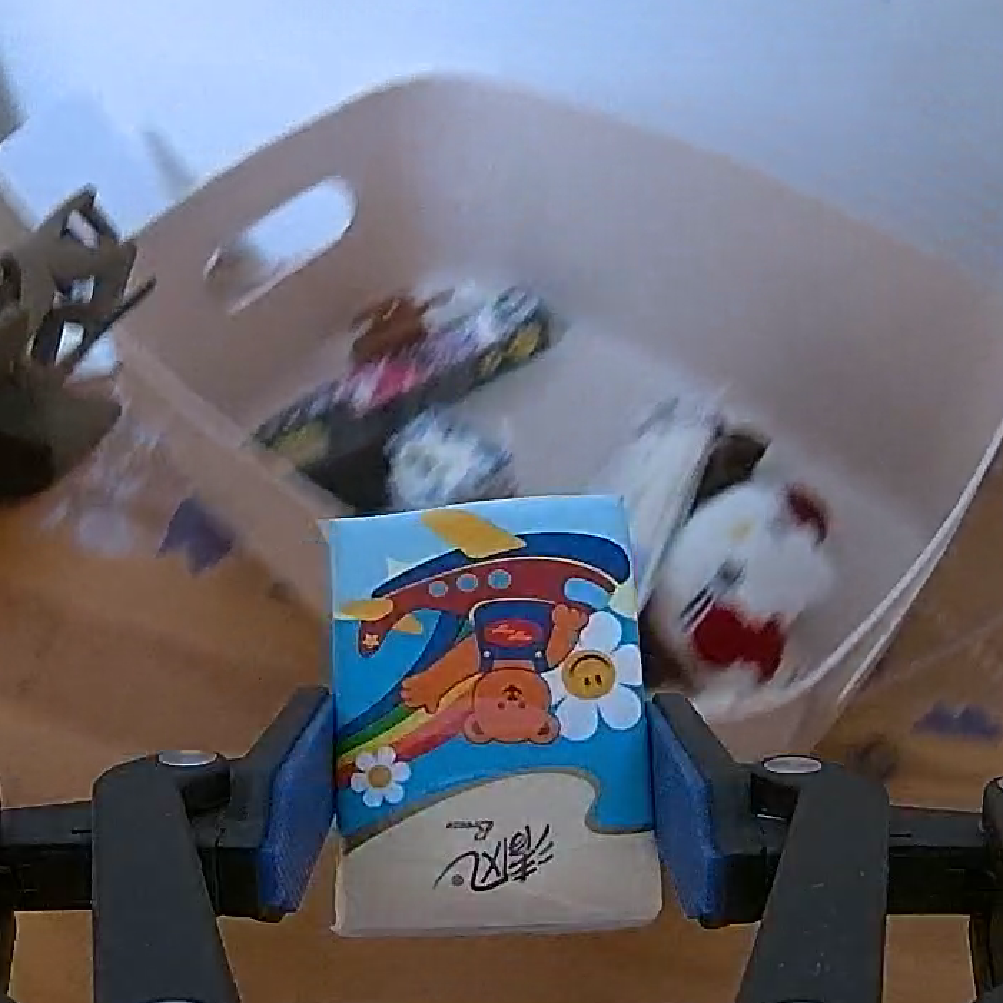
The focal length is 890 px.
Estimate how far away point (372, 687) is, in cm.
12.4
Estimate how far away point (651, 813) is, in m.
0.117
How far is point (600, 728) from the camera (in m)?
0.122
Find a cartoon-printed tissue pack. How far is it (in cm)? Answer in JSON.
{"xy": [488, 671], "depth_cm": 12.5}
